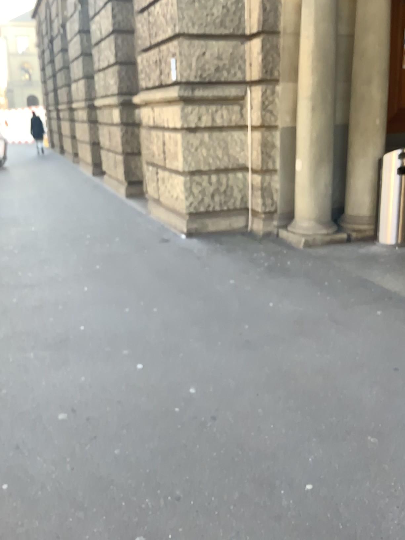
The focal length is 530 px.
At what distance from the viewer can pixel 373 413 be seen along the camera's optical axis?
2751 mm

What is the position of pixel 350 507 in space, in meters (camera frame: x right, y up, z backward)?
(0.59, -0.94, -2.13)

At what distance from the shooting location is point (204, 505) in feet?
7.07

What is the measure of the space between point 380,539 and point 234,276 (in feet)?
10.1

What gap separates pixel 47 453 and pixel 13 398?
1.96 ft

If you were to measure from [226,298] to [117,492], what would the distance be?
7.58ft

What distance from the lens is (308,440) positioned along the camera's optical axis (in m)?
2.55

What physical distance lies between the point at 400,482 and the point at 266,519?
24.3 inches

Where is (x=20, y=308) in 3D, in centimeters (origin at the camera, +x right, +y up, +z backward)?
(-144, -31, -428)

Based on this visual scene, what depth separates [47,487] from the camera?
227cm

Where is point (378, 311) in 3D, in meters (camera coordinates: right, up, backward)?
(1.33, -0.31, -4.02)

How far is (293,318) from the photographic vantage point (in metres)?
3.97

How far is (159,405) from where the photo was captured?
288 cm

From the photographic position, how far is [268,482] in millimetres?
2271

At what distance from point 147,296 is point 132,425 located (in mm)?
1849

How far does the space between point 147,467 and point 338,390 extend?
3.87ft

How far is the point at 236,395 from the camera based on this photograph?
2960 mm

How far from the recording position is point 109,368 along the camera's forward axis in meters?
3.30
